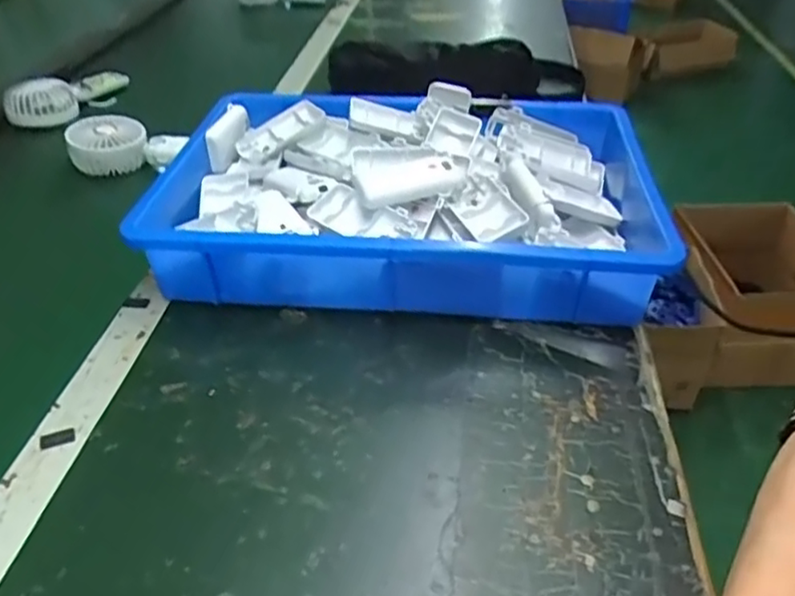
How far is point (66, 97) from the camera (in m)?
0.878
